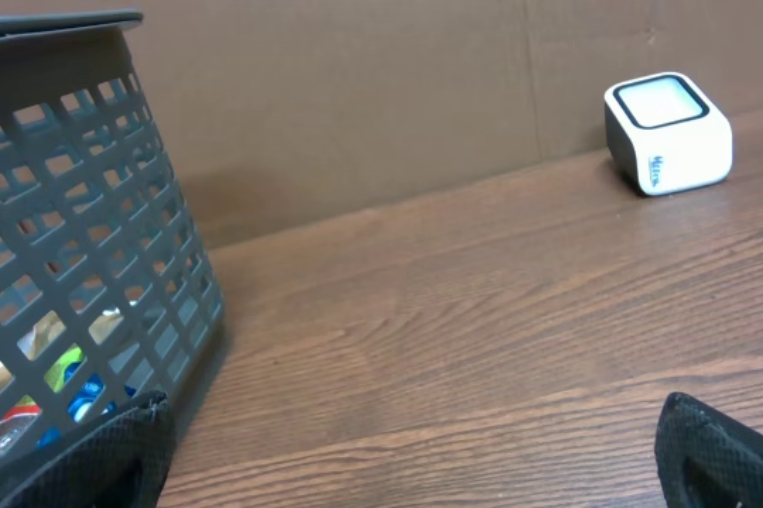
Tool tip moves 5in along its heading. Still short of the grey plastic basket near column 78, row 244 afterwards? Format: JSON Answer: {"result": true}
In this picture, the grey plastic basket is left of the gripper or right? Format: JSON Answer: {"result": "left"}
